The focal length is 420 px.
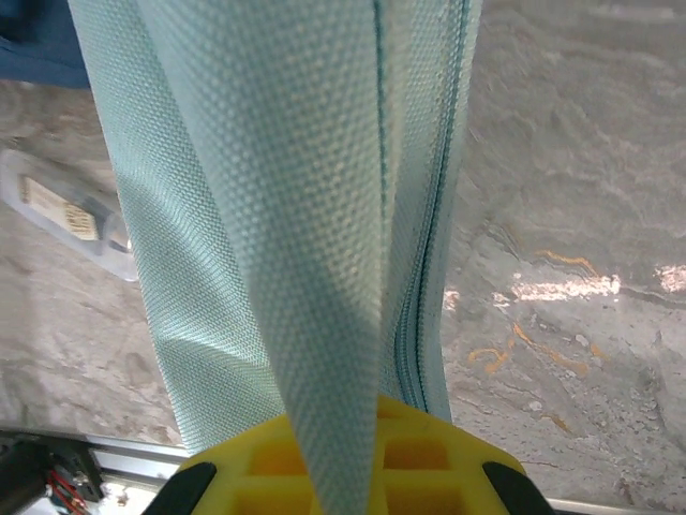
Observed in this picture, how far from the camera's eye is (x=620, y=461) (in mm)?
188

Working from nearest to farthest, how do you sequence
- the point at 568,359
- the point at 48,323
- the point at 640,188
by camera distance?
the point at 640,188 < the point at 568,359 < the point at 48,323

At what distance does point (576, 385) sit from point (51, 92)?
0.341 m

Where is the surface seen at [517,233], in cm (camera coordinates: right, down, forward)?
(7.2, -1.0, 17.4)

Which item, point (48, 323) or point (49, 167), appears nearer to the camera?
point (49, 167)

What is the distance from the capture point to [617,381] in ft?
0.578

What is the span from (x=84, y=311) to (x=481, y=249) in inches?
12.30

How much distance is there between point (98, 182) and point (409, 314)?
0.258m

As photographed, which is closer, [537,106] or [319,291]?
[319,291]

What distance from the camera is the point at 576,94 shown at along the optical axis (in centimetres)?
14.9

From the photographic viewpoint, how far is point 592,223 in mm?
161

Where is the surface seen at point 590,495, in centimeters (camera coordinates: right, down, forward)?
(11.8, 11.4, 20.0)

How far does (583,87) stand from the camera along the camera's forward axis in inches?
5.81

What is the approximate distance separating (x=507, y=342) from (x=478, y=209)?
0.064 m

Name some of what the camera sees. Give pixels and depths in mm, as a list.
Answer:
- limp teal pouch (279,215): 51 mm

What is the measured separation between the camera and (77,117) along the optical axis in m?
0.262

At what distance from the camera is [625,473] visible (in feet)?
0.619

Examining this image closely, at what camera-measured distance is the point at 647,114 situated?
0.467ft
